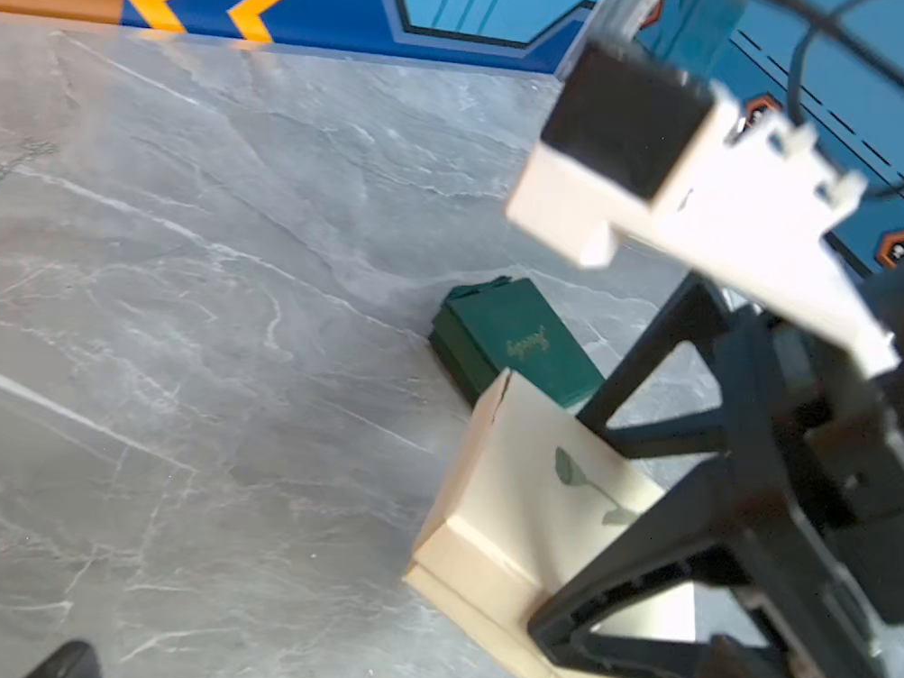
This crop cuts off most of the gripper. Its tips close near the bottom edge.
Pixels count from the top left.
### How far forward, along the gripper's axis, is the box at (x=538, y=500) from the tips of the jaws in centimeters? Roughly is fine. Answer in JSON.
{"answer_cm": 9}

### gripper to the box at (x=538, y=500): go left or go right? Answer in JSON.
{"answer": "right"}

